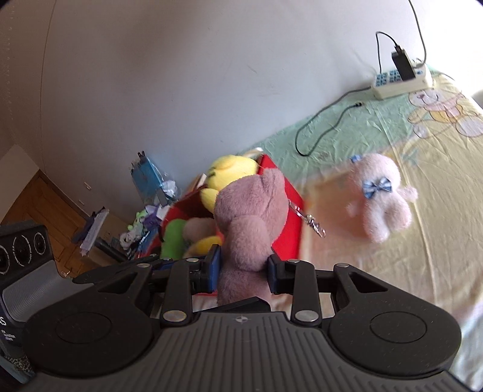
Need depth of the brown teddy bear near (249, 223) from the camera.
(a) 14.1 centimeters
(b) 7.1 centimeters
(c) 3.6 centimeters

a

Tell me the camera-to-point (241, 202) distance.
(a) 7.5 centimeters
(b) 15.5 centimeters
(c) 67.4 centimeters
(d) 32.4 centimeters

b

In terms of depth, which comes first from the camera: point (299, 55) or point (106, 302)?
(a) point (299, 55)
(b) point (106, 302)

b

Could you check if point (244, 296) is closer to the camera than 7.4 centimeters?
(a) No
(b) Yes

a

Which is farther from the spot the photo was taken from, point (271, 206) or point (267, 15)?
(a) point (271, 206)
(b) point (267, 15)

b

